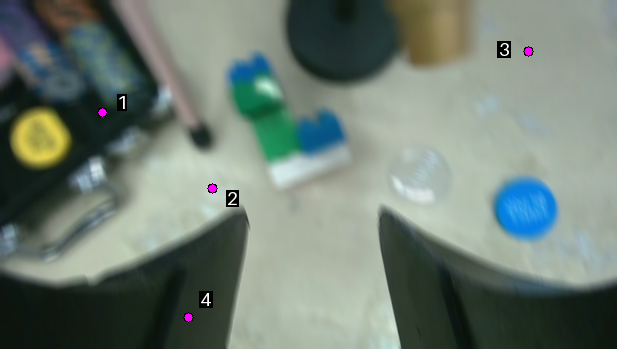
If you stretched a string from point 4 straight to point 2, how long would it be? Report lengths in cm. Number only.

21.8

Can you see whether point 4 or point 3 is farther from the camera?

point 3

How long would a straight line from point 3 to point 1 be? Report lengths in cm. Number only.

38.5

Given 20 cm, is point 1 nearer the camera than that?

Nope

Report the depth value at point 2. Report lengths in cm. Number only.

28.8

